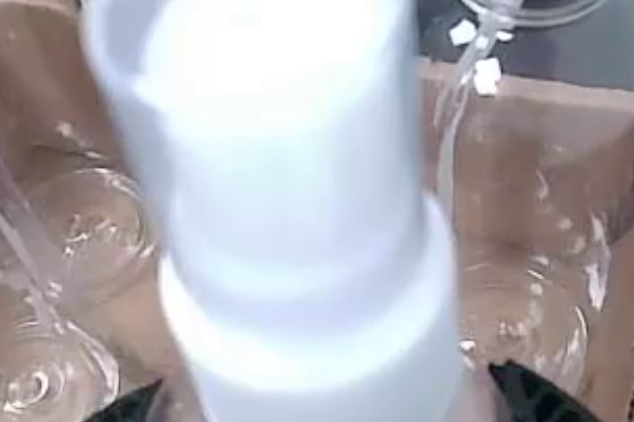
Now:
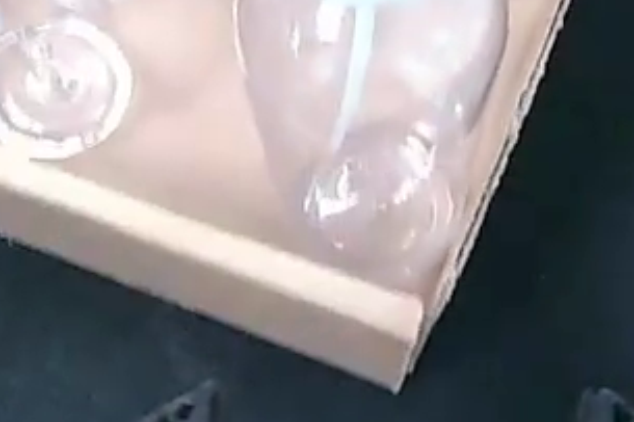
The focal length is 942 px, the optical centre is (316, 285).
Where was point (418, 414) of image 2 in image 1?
out of view
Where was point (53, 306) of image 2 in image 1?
out of view
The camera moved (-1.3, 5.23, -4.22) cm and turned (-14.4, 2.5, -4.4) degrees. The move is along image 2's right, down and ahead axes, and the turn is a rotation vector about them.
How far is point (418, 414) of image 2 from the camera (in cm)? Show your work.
Match in image 1: out of view, so can't triangulate
Depth by eye ≈ 20.0 cm
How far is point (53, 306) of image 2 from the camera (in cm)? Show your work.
Match in image 1: out of view, so can't triangulate
Depth by eye ≈ 21.2 cm
